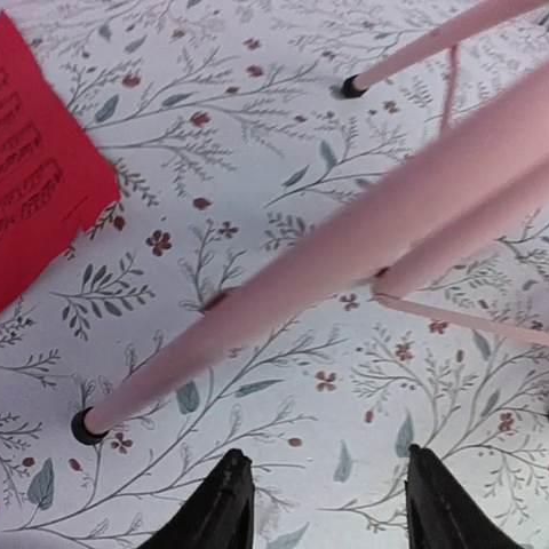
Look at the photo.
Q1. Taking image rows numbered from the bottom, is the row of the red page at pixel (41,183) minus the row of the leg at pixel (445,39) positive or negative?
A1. negative

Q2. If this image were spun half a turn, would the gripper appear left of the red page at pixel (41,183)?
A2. yes

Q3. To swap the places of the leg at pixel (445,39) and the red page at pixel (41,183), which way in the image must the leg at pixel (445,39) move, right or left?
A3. left

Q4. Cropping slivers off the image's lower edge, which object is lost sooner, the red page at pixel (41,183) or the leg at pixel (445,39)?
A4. the red page

